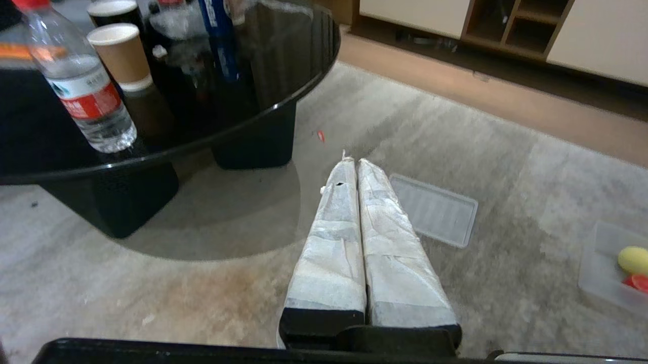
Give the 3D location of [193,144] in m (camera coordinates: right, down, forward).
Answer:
(-0.192, -0.062, 0.483)

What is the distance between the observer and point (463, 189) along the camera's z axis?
999 millimetres

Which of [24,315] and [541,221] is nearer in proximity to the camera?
[24,315]

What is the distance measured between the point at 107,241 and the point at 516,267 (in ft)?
3.552

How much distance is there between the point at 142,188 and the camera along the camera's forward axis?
0.865m

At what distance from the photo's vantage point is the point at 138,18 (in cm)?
65.8

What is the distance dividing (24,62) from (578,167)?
1523 millimetres

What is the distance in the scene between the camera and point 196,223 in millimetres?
932

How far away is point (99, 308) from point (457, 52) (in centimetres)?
181.5

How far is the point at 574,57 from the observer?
1.297m

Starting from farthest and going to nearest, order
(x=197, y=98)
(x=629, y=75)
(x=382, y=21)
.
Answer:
(x=382, y=21) → (x=629, y=75) → (x=197, y=98)

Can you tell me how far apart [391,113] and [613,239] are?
0.786 metres

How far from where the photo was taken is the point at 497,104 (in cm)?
133.6

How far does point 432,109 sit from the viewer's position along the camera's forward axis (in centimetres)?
131.2

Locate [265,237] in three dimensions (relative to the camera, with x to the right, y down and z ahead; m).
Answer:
(-0.159, 0.140, 0.893)

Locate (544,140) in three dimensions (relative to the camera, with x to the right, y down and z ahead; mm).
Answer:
(789, -166, 1163)

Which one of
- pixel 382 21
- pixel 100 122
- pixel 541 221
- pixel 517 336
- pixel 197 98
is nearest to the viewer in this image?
pixel 100 122

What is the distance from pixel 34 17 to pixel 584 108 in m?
1.659

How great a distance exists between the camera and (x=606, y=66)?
125.3cm

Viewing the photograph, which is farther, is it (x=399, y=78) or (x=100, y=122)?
(x=399, y=78)

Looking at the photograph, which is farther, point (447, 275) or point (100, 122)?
point (447, 275)

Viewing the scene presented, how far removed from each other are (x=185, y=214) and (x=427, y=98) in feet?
3.401

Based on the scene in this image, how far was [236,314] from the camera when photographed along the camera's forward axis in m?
0.749
